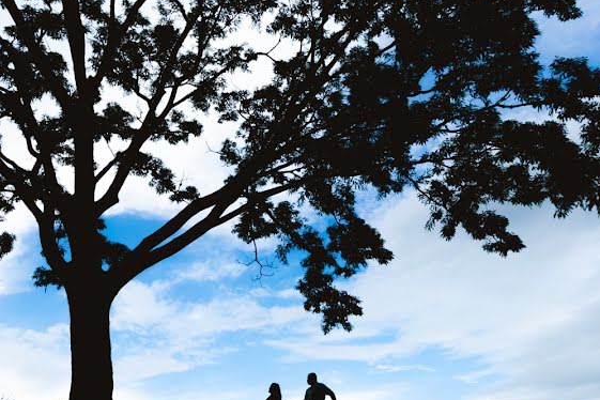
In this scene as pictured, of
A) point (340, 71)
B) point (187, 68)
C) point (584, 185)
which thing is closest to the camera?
point (584, 185)

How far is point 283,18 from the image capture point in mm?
13135

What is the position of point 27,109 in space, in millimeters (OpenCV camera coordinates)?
(-6947, -2304, 12742)

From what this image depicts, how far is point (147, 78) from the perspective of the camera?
1430 cm

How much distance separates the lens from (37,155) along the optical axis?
1312 cm

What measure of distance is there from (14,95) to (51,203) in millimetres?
2990

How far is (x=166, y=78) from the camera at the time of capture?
46.5 feet

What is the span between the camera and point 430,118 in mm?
11179

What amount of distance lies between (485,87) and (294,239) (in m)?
7.81

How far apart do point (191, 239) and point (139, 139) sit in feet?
10.3

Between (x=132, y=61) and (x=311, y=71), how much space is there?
512 cm

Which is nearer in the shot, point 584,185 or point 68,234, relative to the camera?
point 584,185

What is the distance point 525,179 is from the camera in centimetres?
1167

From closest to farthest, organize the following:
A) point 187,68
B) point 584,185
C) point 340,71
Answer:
1. point 584,185
2. point 340,71
3. point 187,68

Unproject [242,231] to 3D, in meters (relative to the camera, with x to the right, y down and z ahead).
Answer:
(-1.86, 1.00, 16.41)

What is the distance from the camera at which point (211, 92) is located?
15.6m

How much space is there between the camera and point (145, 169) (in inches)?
626

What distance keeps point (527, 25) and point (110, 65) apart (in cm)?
977

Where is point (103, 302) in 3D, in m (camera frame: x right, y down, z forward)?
(-4.66, 2.41, 11.94)

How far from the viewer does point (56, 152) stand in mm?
15387

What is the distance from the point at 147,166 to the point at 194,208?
3.77 meters

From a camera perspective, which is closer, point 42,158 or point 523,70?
point 523,70

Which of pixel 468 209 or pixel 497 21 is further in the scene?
pixel 468 209
